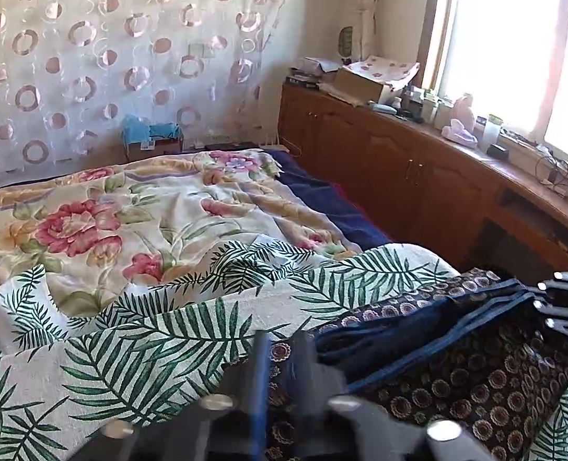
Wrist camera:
depth from camera for the spot at <164, 195>
=> The spot at <164, 195> appears at a camera distance of 0.92 meters.
So how far away from us is the spot at <178, 2> in this picture?
=> The depth of the spot at <178, 2> is 1.34 meters.
Distance of the spot at <333, 31> from the lens?
=> The spot at <333, 31> has a depth from the camera of 1.89 meters.
Tell me the distance from the viewpoint to the spot at <255, 157>.
=> The depth of the spot at <255, 157> is 1.25 meters.
How far off is the spot at <57, 181> from whoever took this picture?
=> The camera is separated from the spot at <57, 181> by 0.91 meters.
Please give distance of the spot at <178, 2> from the spot at <164, 195>.
=> The segment joining the spot at <178, 2> and the spot at <164, 195> has a length of 1.21 meters.
What's the distance from my viewpoint to the spot at <114, 64>?
=> Looking through the camera, the spot at <114, 64> is about 1.36 meters away.
